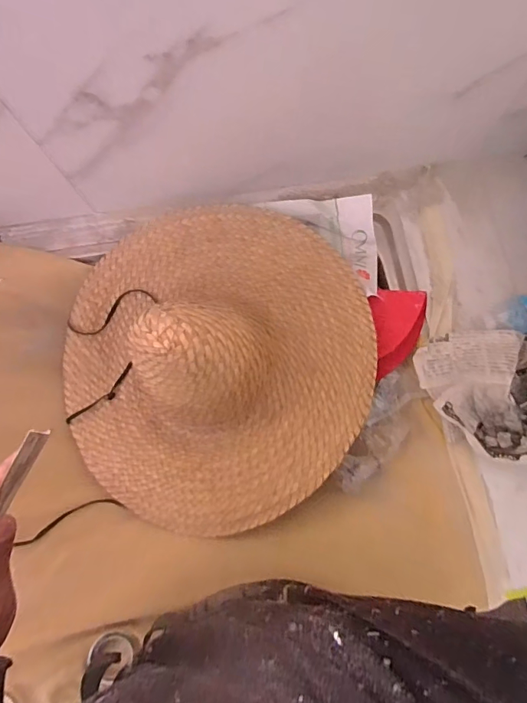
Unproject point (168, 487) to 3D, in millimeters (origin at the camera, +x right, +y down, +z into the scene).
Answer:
(-124, 177, 632)

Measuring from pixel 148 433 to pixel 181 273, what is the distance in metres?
0.24

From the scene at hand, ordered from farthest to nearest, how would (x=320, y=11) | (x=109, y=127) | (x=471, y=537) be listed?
(x=471, y=537)
(x=109, y=127)
(x=320, y=11)

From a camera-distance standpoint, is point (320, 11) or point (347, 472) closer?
point (320, 11)

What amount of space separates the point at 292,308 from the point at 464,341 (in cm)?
24.9

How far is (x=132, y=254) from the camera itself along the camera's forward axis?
683 mm

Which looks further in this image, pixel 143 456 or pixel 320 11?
pixel 143 456

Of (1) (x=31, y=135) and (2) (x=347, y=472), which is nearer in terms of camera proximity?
(1) (x=31, y=135)

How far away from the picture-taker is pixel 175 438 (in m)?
0.66

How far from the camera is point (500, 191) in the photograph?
27.11 inches

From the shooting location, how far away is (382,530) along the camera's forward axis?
61.3 cm

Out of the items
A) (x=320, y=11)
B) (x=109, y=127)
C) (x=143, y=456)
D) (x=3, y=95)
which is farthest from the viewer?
(x=143, y=456)

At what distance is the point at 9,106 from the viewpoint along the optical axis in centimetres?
47.1

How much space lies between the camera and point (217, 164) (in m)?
0.62

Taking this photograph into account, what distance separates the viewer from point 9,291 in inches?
27.38

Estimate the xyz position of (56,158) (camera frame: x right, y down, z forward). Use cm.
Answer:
(-26.5, -25.0, 56.8)

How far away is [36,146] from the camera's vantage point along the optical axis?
0.55 meters

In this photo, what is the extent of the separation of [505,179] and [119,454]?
2.394 ft

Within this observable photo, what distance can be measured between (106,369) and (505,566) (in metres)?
0.61

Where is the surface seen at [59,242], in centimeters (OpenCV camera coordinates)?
(-32.0, -17.5, 71.3)

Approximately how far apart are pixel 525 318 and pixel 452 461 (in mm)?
219

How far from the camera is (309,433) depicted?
0.61 m

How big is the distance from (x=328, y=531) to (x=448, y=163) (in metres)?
0.57
